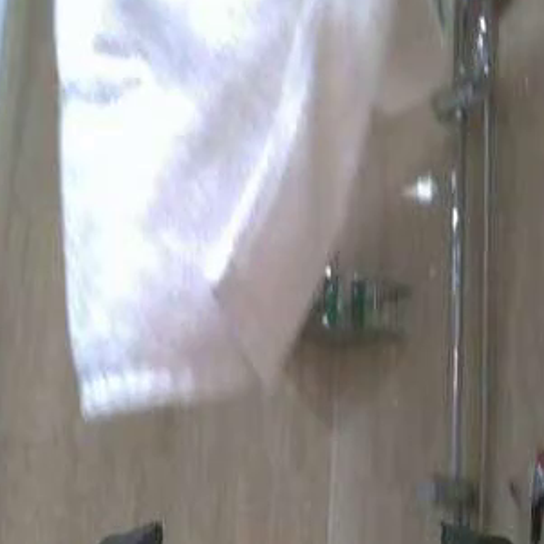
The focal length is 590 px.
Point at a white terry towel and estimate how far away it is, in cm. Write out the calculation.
Position in the image: (221, 29)
Endpoints: (62, 159), (356, 159)
Apparent span = 356 − 62 = 294 px
Physical span ≈ 15.8 cm
Distance from the camera = focal length × physical span / apparent span = 590 × 15.8 / 294 = 31.7 cm
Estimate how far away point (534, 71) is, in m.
0.976
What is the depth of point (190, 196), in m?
0.293
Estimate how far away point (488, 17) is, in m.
1.053
